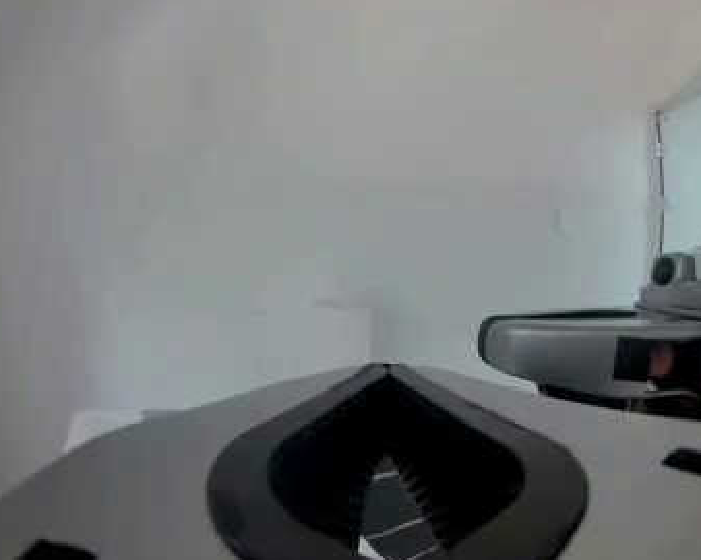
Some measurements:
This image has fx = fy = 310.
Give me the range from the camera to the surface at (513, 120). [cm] 88.0 centimetres.
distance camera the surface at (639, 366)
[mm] 102 millimetres.
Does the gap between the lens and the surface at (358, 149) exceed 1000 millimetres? No.
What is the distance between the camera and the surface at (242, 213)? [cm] 70.0 centimetres.
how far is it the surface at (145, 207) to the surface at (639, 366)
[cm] 81.5 centimetres.
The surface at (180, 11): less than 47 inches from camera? Yes.
